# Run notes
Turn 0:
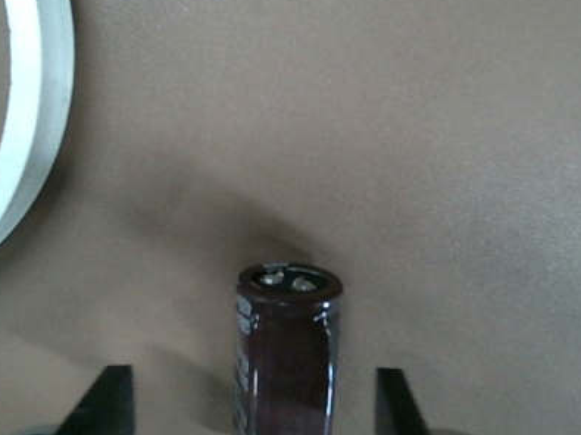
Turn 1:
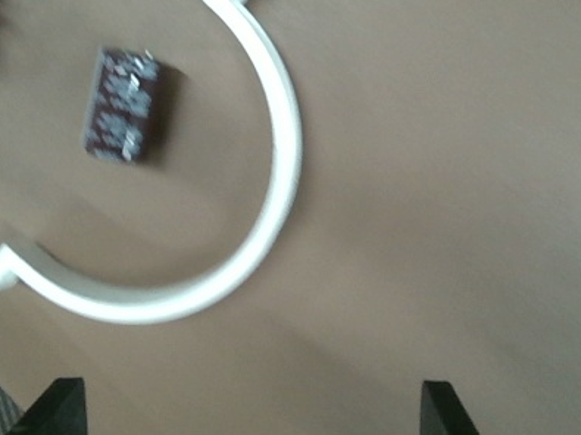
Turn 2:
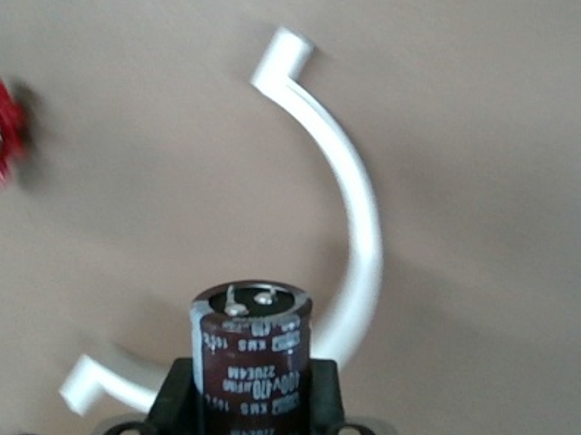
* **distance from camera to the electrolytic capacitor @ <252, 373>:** 13.1 cm
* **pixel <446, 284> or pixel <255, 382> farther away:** pixel <446, 284>
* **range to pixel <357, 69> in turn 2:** 23.6 cm
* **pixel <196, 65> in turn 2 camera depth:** 24.3 cm
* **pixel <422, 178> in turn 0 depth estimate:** 16.6 cm
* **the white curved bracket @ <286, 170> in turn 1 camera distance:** 24.1 cm
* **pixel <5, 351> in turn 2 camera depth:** 29.2 cm
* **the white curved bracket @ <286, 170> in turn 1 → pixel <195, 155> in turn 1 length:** 5.1 cm
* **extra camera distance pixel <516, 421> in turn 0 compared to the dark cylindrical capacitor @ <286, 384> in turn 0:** 3.7 cm
